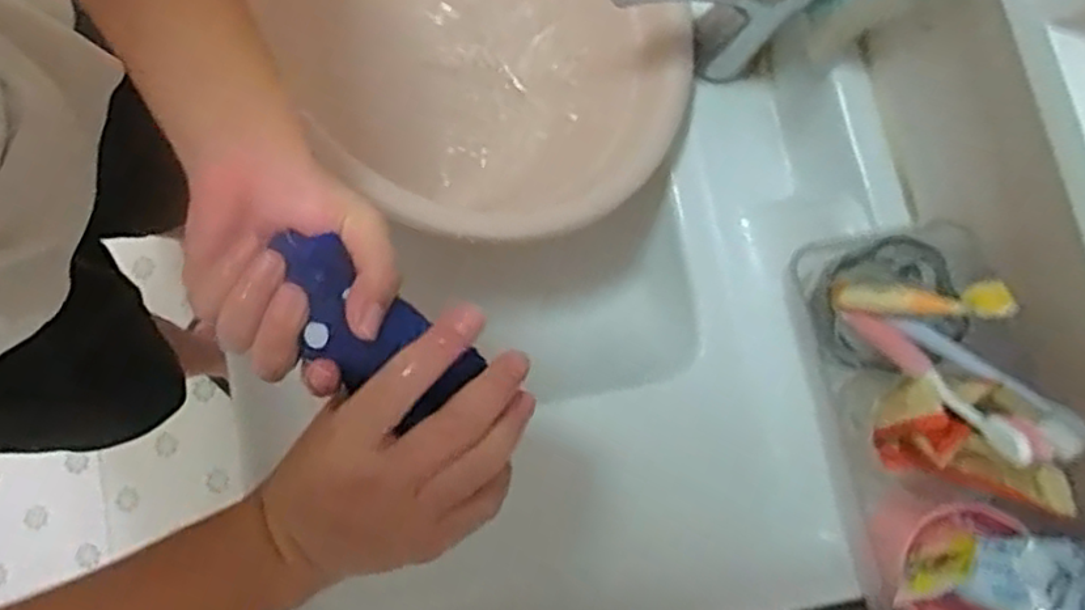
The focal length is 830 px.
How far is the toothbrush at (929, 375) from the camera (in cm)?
44.7
